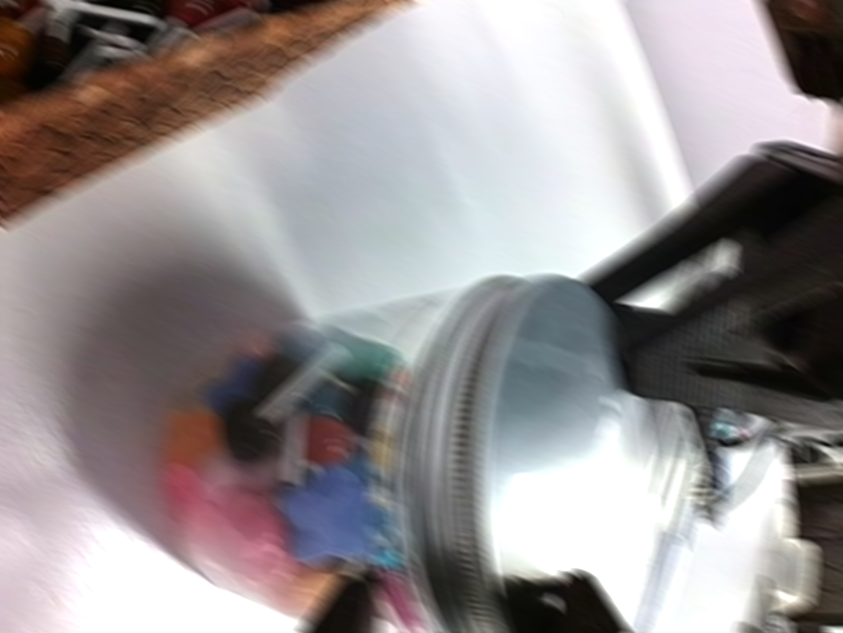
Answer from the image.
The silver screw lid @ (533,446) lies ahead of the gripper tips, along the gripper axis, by 20 mm.
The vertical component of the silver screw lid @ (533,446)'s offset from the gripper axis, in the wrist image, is 19 mm up.
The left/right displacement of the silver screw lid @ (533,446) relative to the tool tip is 12 mm to the right.
